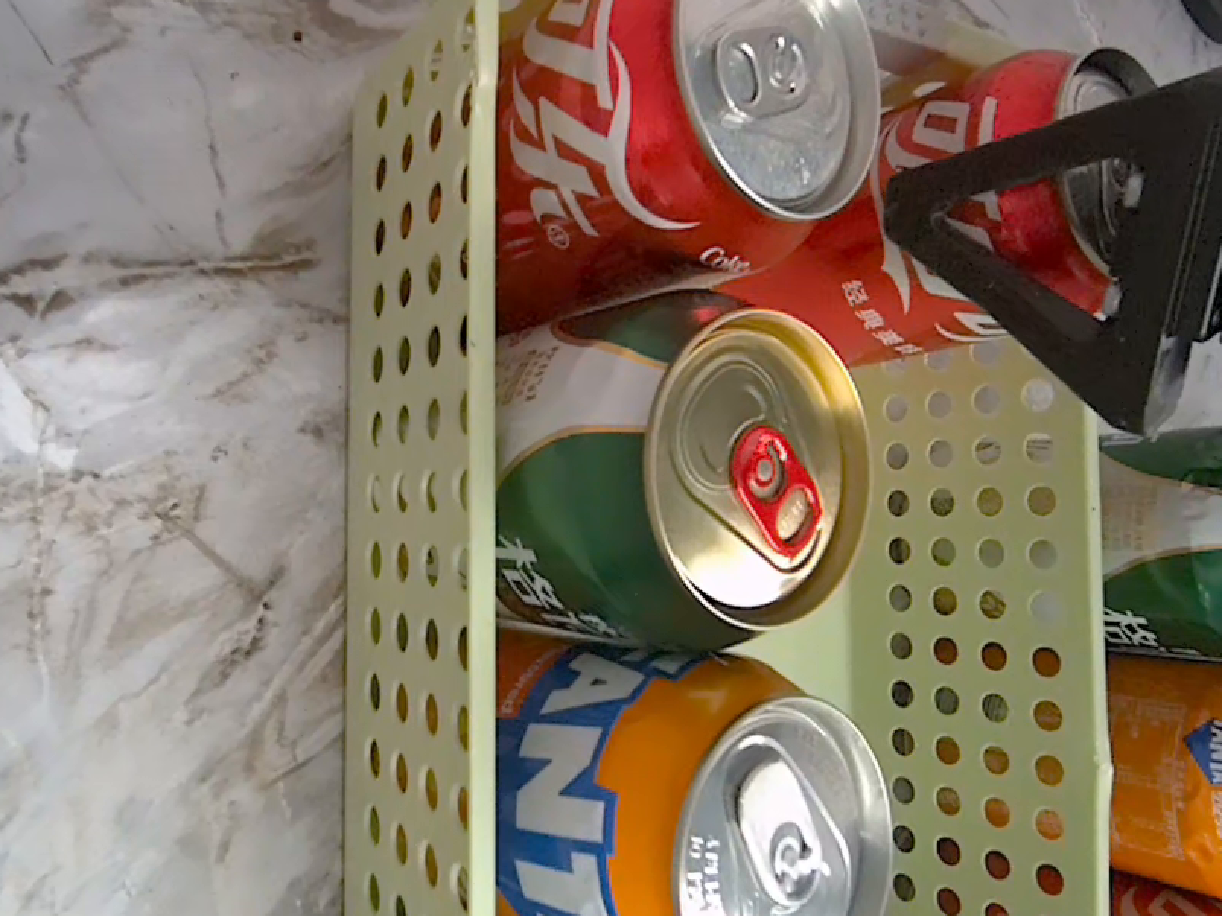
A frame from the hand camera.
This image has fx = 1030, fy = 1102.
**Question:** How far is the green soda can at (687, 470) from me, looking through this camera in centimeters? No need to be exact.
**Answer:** Maybe 17 centimetres.

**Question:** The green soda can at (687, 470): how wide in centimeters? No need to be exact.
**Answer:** 7 centimetres

